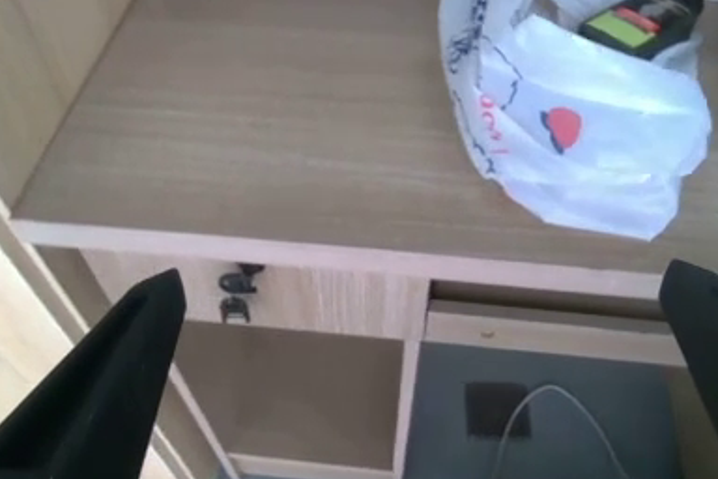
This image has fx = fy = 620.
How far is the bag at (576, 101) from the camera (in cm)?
38.4
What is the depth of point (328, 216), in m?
0.450
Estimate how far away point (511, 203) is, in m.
0.458
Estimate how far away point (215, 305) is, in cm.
52.7
